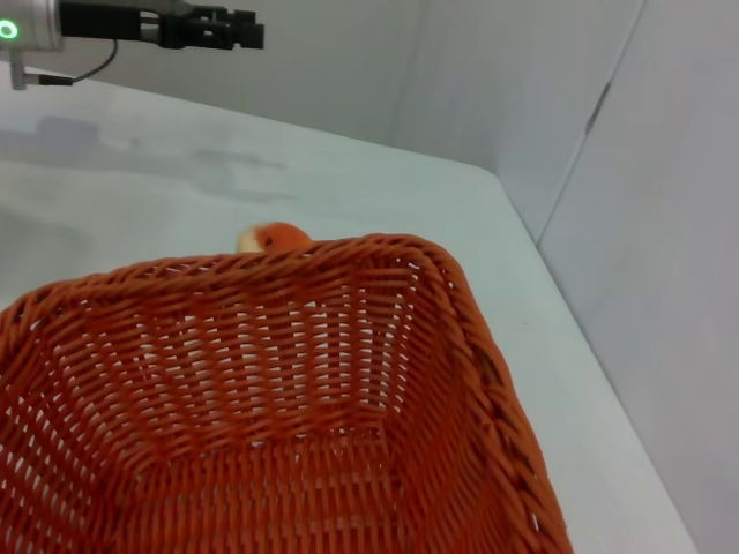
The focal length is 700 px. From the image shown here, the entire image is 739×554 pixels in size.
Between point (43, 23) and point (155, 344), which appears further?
point (43, 23)

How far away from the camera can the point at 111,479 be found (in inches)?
14.39

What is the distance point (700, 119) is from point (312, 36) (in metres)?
0.684

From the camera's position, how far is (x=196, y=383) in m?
0.373

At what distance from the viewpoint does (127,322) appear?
34.0cm

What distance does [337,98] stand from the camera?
3.655 feet

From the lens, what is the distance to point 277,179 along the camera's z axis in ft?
2.365

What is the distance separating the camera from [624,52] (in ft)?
1.982

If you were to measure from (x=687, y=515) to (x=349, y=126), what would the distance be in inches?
33.06

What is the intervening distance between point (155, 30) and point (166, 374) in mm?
388

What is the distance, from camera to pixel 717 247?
453mm

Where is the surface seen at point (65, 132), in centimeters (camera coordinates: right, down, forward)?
(-30.3, -14.3, 68.6)

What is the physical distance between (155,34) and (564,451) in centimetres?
48.6

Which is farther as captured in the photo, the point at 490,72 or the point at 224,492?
the point at 490,72

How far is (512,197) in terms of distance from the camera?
816 mm

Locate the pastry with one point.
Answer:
[271, 239]

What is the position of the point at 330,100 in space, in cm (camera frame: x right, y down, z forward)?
(-7.4, -28.3, 111.5)

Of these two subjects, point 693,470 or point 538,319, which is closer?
point 693,470
